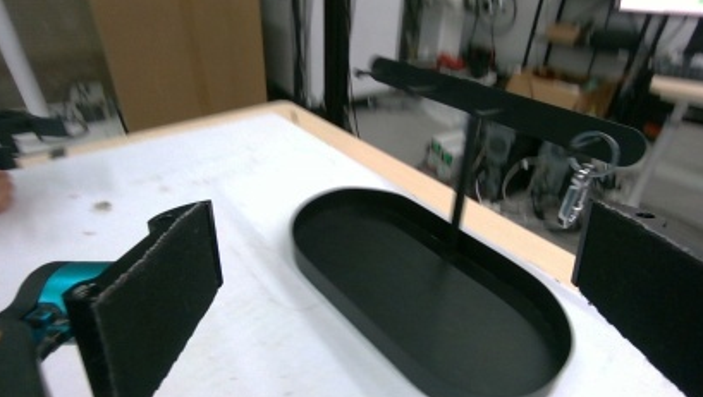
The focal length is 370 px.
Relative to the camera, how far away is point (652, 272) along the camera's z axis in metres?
0.070

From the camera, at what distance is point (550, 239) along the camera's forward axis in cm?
149.9

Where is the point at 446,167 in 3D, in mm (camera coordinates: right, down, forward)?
(453, -148, 1787)

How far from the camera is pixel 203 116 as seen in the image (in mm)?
1986

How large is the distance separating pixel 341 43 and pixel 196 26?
0.831m

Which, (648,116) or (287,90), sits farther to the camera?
(287,90)

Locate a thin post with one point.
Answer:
(459, 188)

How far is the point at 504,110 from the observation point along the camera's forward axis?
0.916 feet

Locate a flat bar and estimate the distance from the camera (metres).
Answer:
(507, 110), 0.277 metres

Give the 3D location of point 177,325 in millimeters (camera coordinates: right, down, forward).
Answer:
(-34, 25, 73)

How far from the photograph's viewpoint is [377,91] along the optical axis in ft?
8.872

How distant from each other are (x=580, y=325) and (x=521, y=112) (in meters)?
0.208

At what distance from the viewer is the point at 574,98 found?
200.2cm

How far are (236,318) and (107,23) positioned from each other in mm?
1798

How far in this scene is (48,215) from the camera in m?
0.449

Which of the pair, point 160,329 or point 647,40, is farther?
point 647,40

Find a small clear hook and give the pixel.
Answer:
[581,188]

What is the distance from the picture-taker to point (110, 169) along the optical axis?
21.42 inches

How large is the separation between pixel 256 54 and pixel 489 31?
1872 mm

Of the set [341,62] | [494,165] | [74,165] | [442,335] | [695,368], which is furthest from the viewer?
[494,165]
